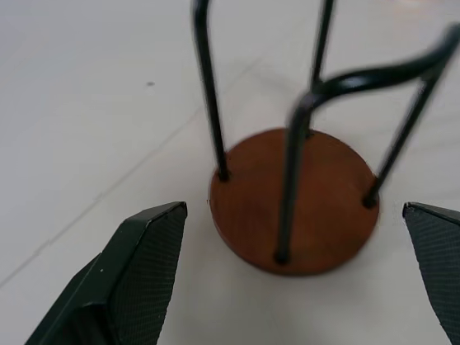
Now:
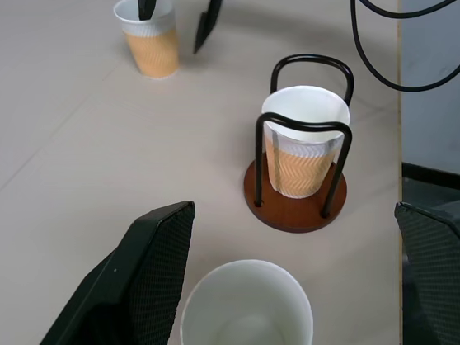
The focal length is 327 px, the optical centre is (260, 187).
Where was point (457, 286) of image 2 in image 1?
on the gripper
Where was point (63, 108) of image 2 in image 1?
[284, 21]
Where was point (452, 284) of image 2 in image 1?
on the gripper
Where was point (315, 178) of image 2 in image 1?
out of view
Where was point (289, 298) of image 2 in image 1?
out of view
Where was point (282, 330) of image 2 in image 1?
out of view
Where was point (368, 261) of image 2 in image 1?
out of view
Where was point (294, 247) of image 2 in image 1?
out of view
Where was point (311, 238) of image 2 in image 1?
out of view
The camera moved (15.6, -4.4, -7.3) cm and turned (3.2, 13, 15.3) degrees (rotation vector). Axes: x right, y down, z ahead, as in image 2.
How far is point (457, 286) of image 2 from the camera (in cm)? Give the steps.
In image 1: it moves with the camera, so can't triangulate
Depth ~ 7.2 cm
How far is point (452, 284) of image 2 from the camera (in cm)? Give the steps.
In image 1: it moves with the camera, so can't triangulate
Depth ~ 7.4 cm
